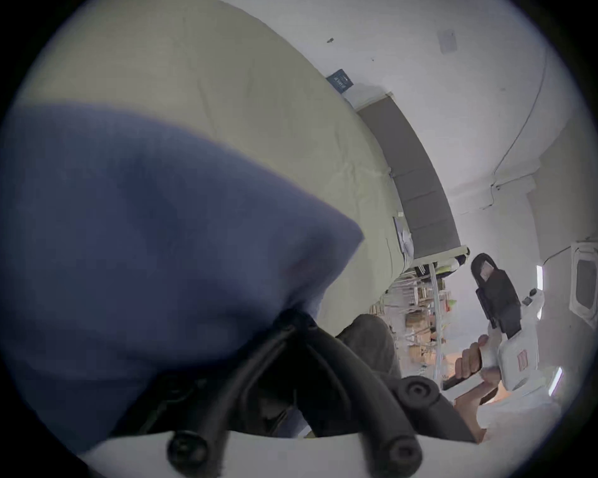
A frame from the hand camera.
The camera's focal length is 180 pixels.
Prompt: I want to know how far the spot at pixel [310, 178] is from the camera.
A) 221 millimeters
B) 1290 millimeters
C) 717 millimeters
D) 398 millimeters
Response: A

Prompt: Estimate how far from the lens the spot at pixel [379, 139] is.
A) 972 millimeters
B) 1994 millimeters
Response: A

Prompt: Next: the spot at pixel [348, 171] or the spot at pixel [427, 250], which is closer to the camera?
A) the spot at pixel [348, 171]
B) the spot at pixel [427, 250]
Response: A

Prompt: So how far away from us is the spot at pixel [369, 180] in this picture?
A) 870 millimeters
B) 501 millimeters
Response: B

Prompt: For this image, determine the depth of the spot at pixel [388, 167].
A) 531 millimeters
B) 910 millimeters
Response: B

